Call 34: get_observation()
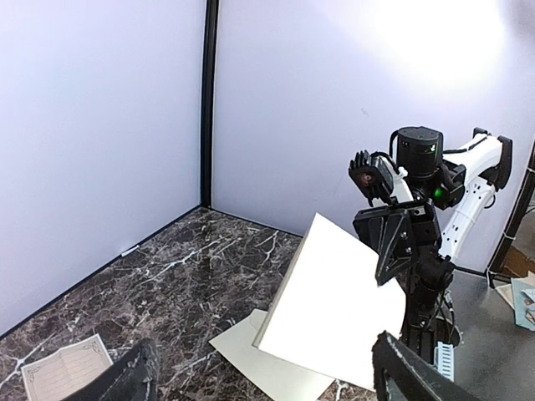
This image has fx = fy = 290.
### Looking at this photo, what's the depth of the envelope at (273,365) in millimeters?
approximately 457mm

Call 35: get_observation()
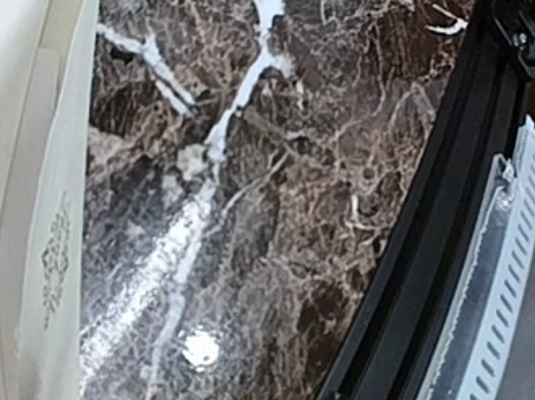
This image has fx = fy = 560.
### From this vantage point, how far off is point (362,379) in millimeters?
approximately 228mm

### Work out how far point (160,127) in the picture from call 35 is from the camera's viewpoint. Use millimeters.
approximately 187mm

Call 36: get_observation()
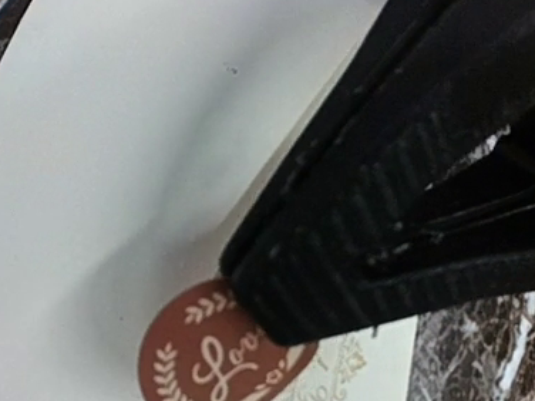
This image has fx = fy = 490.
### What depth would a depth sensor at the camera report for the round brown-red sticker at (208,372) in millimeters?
approximately 68mm

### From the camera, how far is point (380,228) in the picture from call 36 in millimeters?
approximately 59mm

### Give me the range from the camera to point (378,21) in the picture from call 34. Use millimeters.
approximately 603mm

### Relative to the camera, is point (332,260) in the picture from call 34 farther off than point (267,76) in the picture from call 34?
nope

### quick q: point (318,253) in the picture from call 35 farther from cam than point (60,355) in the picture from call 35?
yep

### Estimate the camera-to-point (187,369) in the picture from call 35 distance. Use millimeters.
approximately 178mm

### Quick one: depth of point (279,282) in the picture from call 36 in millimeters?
approximately 62mm

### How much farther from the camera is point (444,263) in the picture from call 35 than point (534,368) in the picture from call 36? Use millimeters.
153mm

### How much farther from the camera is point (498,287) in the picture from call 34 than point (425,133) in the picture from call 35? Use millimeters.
338mm

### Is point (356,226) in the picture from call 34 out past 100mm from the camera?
yep

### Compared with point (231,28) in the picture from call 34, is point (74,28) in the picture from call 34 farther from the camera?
nope

